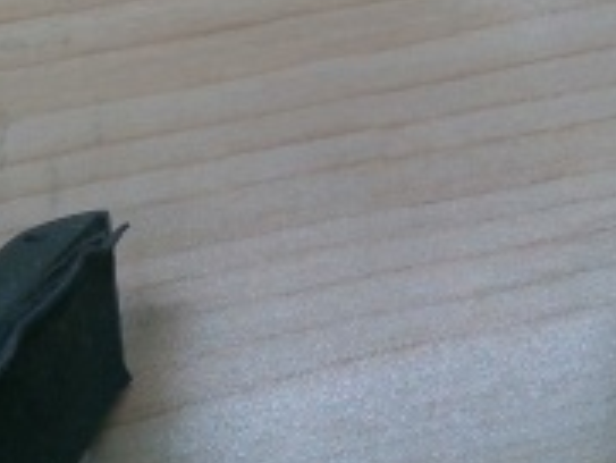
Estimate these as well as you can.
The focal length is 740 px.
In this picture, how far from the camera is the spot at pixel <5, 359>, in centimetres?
6.5 cm
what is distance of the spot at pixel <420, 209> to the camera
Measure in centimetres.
11.4 cm
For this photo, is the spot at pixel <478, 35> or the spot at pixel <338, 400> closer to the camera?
The spot at pixel <338, 400>
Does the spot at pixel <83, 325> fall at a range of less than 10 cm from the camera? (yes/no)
Yes
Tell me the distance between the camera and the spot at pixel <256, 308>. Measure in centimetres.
10.8 cm
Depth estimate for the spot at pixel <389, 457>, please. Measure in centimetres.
9.9 cm
